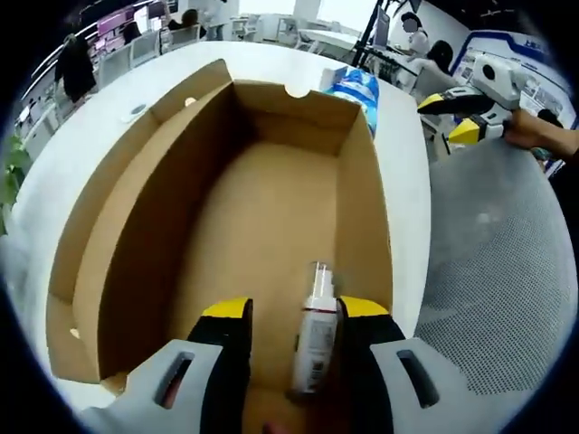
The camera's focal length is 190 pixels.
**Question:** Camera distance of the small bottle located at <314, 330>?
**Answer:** 12.4 centimeters

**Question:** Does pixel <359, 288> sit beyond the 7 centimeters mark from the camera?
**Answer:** Yes

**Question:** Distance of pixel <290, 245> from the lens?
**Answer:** 18.3 centimeters

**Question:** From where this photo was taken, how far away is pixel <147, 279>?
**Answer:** 10.3 centimeters

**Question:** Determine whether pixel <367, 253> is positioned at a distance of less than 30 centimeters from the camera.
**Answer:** Yes

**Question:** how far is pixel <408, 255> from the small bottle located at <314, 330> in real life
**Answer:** 15.3 centimeters

